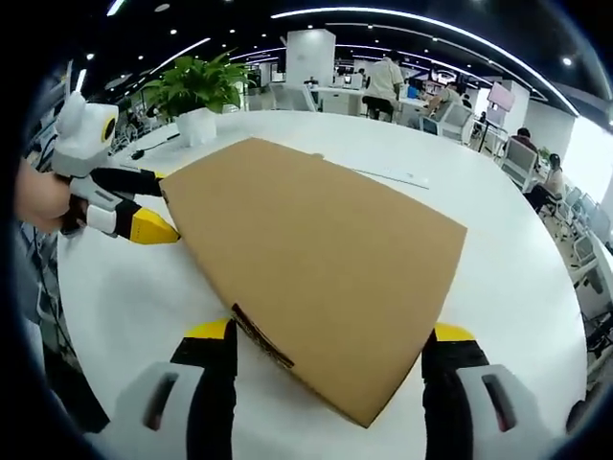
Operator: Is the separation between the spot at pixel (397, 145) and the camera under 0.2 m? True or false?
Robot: false
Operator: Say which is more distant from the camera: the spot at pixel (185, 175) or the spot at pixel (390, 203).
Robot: the spot at pixel (185, 175)
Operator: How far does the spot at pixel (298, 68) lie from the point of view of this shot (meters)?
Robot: 3.877 m
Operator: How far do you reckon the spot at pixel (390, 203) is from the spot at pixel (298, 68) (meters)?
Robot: 5.715 m
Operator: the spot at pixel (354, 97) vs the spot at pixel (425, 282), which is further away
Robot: the spot at pixel (354, 97)
